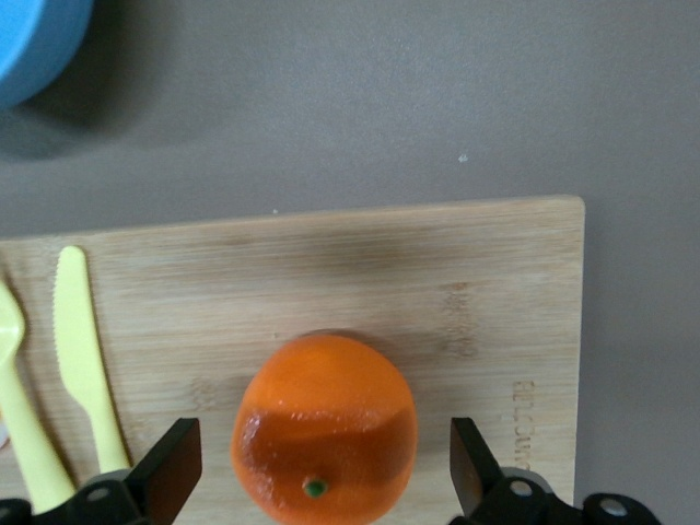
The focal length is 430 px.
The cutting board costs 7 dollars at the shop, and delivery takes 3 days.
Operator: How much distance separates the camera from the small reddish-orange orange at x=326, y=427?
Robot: approximately 151 mm
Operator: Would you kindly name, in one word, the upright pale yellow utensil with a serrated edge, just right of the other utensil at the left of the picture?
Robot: Knife
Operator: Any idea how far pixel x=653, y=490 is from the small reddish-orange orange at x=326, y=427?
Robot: approximately 192 mm
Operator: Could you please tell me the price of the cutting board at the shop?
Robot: 7 dollars
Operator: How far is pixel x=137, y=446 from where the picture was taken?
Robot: approximately 210 mm
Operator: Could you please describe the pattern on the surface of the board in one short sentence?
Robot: The board has a streaky, light brown wood grain running across it.
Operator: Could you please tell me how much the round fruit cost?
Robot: Sorry, the photo can't show that.
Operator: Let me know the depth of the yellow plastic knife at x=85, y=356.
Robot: approximately 198 mm
